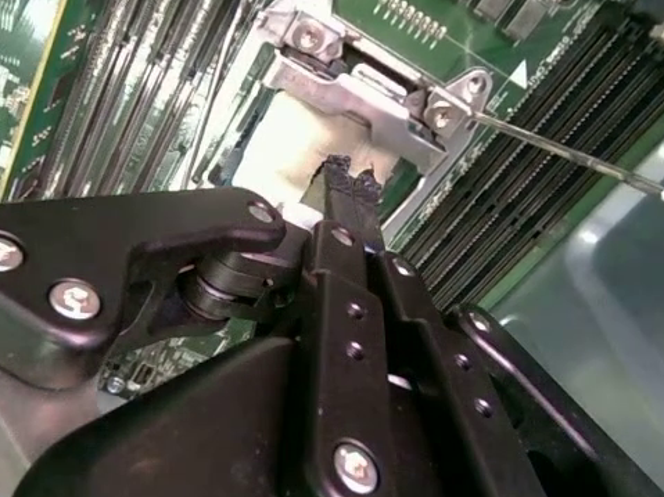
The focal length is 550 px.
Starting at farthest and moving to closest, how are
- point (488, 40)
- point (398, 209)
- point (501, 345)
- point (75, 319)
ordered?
point (398, 209) > point (488, 40) > point (501, 345) > point (75, 319)

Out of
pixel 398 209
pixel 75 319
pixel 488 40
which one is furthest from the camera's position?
pixel 398 209

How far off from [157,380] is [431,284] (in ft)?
0.401

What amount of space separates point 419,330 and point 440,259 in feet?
0.341

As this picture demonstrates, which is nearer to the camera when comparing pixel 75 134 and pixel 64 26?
pixel 64 26

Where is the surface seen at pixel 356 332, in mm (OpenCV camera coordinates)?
(4, 13, 87)

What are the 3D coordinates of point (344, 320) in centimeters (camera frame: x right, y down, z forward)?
(0.2, 1.1, 8.9)

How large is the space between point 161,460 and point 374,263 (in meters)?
0.073

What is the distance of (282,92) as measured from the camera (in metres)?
0.156

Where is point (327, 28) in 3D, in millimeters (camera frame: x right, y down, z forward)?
(-1, -61, 150)

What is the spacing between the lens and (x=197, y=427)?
6.5cm

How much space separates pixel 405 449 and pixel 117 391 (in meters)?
0.188

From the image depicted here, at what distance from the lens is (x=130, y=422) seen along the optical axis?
0.062m

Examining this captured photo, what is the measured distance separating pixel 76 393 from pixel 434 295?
0.516ft

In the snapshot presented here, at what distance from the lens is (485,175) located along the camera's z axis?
180mm

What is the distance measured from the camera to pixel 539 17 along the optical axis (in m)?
0.151

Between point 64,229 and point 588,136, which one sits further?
point 588,136

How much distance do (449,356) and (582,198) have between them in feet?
0.396

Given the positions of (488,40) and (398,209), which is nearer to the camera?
(488,40)

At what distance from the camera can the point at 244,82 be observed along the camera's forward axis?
0.529 ft

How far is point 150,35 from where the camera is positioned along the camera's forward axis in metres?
0.152

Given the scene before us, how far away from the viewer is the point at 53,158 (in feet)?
0.552

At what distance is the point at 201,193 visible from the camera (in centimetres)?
10.7
